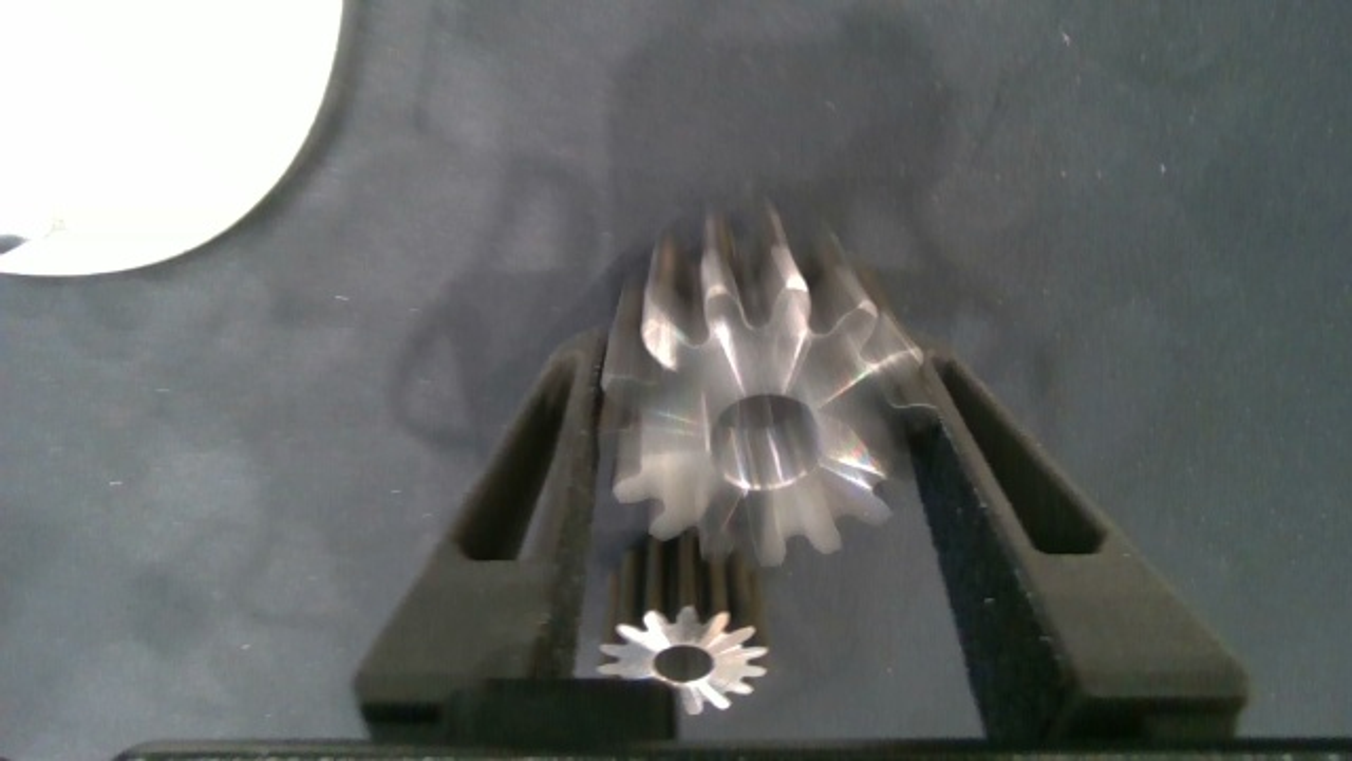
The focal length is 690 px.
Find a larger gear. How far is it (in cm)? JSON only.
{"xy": [753, 413], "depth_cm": 11.1}
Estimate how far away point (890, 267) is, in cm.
14.1
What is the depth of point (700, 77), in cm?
12.2
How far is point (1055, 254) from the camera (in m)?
0.141
